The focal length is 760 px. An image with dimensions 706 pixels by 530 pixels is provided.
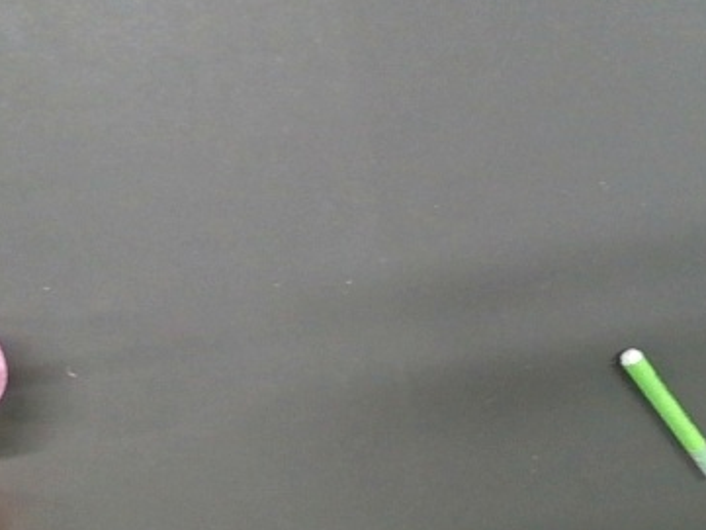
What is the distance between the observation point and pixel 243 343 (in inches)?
21.14

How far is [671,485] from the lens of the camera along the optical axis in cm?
57.9

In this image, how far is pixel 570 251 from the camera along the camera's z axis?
0.536 m

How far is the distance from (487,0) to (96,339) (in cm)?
34.9

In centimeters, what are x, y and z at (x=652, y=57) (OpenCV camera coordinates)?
(19.8, -13.7, 51.0)

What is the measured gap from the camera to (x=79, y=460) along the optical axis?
0.549 m

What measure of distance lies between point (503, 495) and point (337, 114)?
1.020 feet

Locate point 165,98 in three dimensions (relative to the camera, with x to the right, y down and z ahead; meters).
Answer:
(-0.123, -0.108, 0.499)

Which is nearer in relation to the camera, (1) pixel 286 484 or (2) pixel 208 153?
(2) pixel 208 153

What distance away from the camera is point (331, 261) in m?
0.528

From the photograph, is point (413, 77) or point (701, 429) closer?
point (413, 77)

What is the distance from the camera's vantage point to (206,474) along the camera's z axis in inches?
21.94

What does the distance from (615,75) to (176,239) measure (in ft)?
1.030

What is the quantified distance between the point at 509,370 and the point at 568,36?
0.765 feet

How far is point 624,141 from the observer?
1.710 feet

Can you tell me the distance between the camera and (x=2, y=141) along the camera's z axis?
0.499 metres

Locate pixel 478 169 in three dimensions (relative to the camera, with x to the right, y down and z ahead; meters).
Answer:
(0.085, -0.064, 0.519)

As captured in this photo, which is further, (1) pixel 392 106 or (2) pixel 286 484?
(2) pixel 286 484

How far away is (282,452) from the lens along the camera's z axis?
1.826 ft

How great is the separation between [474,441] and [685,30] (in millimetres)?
319

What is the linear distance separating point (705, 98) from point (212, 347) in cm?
37.9
